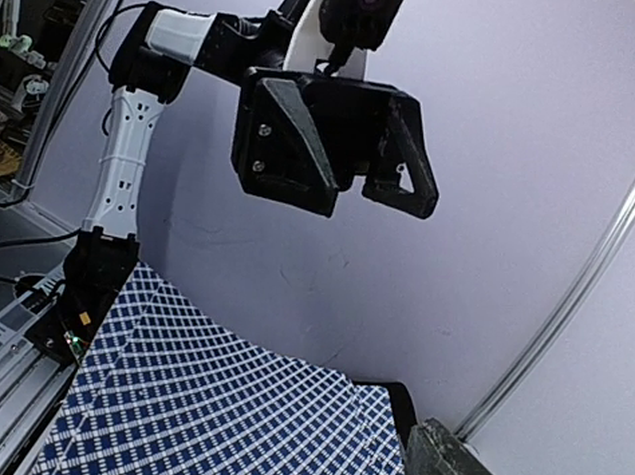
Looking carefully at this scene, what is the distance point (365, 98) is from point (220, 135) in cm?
51.8

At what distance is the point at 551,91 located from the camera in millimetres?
709

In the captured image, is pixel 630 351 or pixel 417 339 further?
pixel 417 339

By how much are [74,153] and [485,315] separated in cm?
82.0

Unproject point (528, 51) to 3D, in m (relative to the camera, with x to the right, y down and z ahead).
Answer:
(0.370, -0.314, 0.687)

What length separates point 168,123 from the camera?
71.2 centimetres

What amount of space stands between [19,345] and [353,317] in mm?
560

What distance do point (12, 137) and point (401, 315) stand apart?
3.056 ft

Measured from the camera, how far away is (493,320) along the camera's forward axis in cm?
84.0

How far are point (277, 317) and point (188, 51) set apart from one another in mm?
526

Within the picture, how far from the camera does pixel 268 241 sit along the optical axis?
0.780m

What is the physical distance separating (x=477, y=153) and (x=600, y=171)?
0.271 meters

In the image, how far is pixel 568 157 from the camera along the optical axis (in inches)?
29.35

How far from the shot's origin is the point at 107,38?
0.657 metres

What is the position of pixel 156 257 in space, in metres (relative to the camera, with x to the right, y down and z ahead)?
(-0.289, 0.038, 0.784)

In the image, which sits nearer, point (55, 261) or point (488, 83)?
point (55, 261)

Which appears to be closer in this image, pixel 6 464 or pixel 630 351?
pixel 6 464

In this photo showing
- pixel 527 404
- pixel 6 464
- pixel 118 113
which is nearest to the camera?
pixel 6 464

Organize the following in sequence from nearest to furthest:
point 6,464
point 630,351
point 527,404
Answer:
point 6,464 < point 630,351 < point 527,404

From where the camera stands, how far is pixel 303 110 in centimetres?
21.2

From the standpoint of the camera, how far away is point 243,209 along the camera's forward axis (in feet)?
2.497

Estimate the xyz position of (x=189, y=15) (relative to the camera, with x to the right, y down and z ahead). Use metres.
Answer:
(-0.141, -0.248, 0.455)

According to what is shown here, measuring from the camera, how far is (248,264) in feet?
2.598
